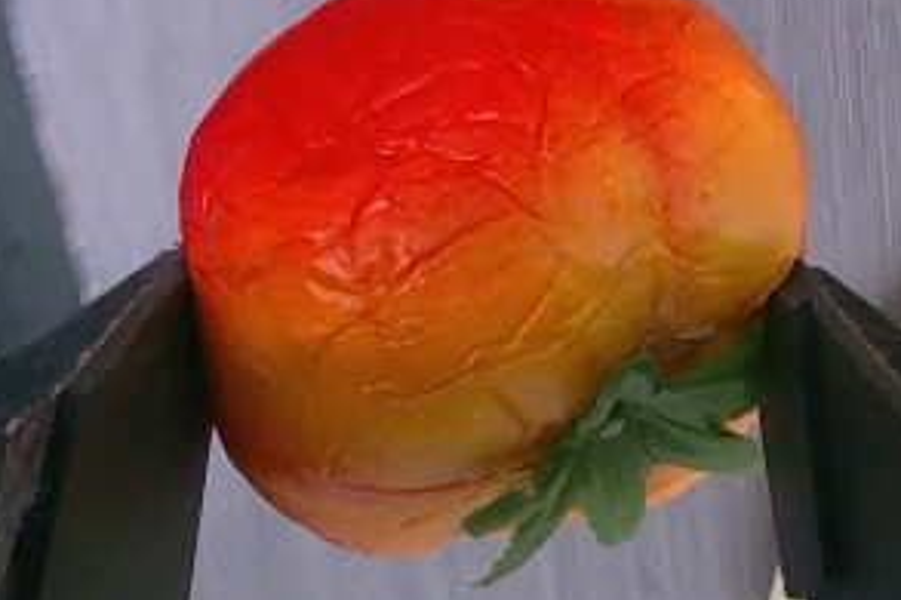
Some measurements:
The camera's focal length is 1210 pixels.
Q: how wide the round orange-red fruit at column 493, row 238 is?
Options: 2.7 inches | 4.8 inches | 0.8 inches | 1.5 inches
A: 2.7 inches
Q: How far is the round orange-red fruit at column 493, row 238 from where the picture was taken?
Options: 0.8 inches | 4.5 inches | 1.4 inches | 2.5 inches
A: 4.5 inches
